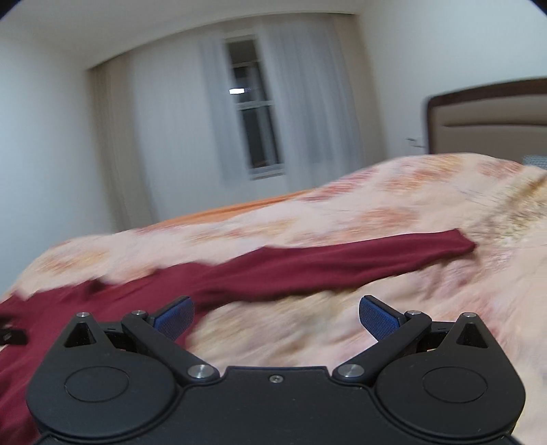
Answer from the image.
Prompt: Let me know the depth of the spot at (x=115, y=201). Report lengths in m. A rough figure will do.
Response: 2.44

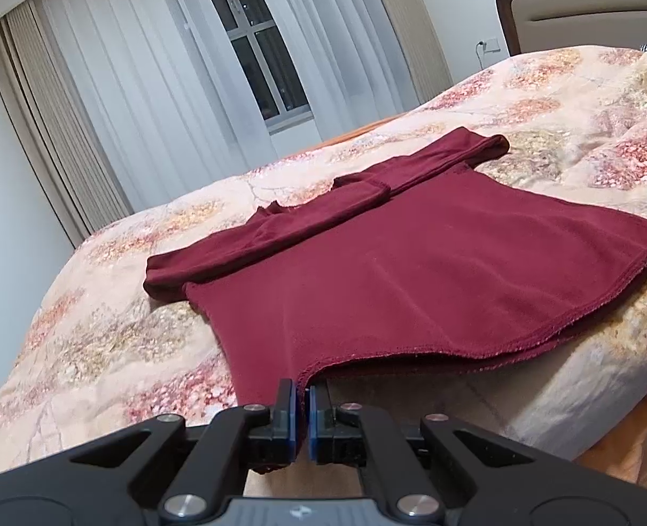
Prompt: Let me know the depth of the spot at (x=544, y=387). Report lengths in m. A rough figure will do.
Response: 0.20

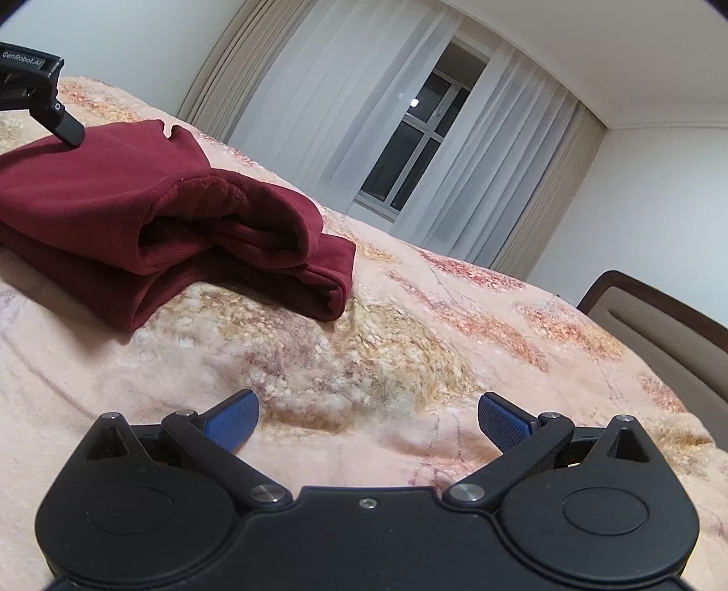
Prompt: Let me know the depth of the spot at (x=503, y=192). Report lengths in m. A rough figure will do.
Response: 2.49

